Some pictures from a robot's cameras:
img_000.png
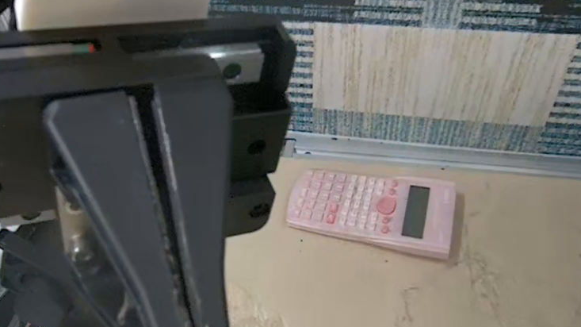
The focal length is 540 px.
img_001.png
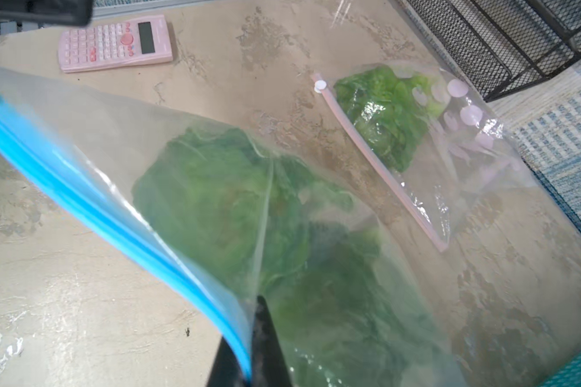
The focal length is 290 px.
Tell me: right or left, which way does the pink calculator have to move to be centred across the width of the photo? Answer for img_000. Left
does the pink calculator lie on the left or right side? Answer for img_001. Left
